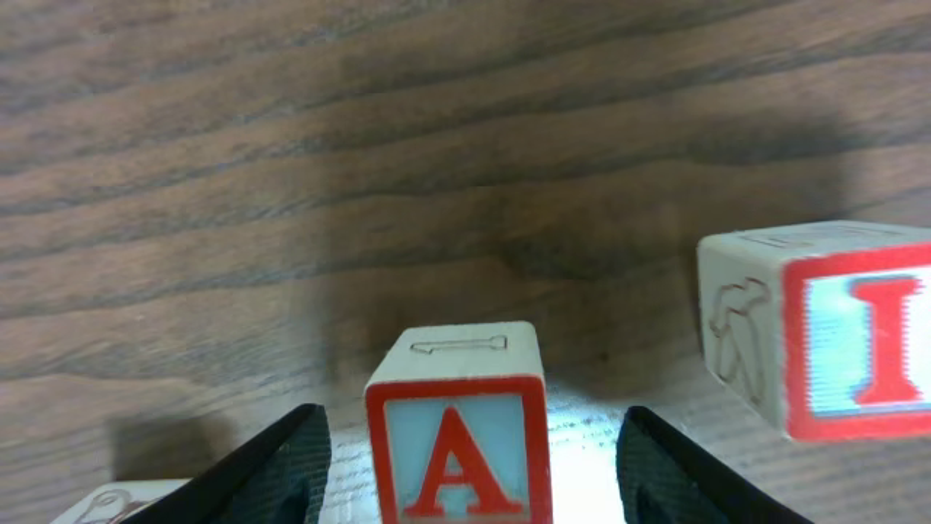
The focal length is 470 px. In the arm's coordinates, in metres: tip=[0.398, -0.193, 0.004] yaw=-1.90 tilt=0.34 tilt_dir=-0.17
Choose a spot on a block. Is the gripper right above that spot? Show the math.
Block: at (454, 387)
Where the gripper would land: (464, 429)
Offset right in the picture ≈ 0.000 m
Offset up in the picture ≈ 0.017 m
Picture right, in the arm's axes = (cos(yaw), sin(yaw)) = (cos(-1.90), sin(-1.90)) = (-0.323, -0.946)
Picture up, in the arm's axes = (-sin(yaw), cos(yaw)) = (0.946, -0.323)
Move = offset right · picture right + offset up · picture up = 0.000 · (-0.323, -0.946) + 0.017 · (0.946, -0.323) = (0.016, -0.005) m
Goal = tip + move = (0.398, -0.193) + (0.016, -0.005) = (0.414, -0.198) m
Distance to move = √(0.016² + (-0.005)²) = 0.017 m
Lined up (within 0.02 m)? 0.017 < 0.02, so yes
